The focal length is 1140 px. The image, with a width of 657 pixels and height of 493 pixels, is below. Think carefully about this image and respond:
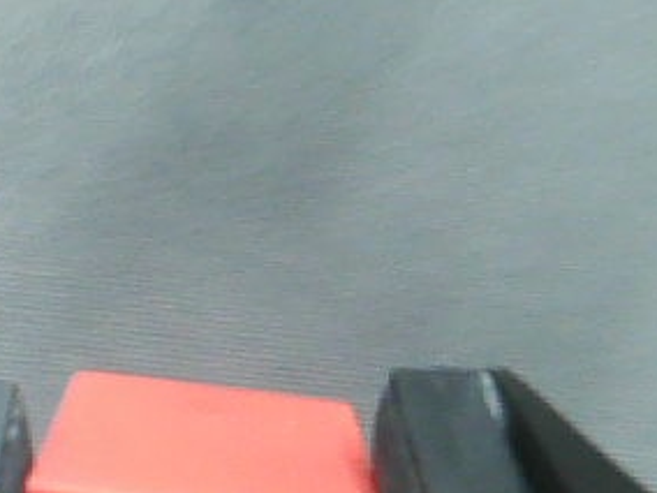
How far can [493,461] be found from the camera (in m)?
0.100

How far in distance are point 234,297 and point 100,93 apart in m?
0.061

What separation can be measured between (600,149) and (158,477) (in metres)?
0.218

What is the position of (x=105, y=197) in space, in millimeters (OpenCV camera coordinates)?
(-54, -12, 275)

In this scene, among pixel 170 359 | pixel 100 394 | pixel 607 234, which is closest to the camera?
pixel 100 394

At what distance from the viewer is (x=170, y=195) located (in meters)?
0.279

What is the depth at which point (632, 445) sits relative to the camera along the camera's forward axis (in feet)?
0.935

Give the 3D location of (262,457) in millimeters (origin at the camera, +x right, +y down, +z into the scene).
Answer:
(-6, 20, 112)

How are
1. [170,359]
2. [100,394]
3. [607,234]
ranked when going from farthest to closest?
1. [607,234]
2. [170,359]
3. [100,394]

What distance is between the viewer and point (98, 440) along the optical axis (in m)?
0.110

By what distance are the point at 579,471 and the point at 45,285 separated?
19.2 cm

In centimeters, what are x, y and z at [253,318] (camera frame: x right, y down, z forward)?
(-1.8, 1.7, 27.7)

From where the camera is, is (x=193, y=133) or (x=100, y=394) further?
(x=193, y=133)

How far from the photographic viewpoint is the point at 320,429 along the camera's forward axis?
120 millimetres

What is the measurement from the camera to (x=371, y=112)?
0.960 feet

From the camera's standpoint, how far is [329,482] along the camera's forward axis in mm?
109

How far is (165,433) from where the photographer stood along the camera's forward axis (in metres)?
0.113

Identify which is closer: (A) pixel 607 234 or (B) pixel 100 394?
(B) pixel 100 394

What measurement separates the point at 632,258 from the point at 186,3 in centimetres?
12.9

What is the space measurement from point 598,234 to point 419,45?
0.213 feet

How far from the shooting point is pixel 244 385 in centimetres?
27.3

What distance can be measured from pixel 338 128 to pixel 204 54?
0.129ft
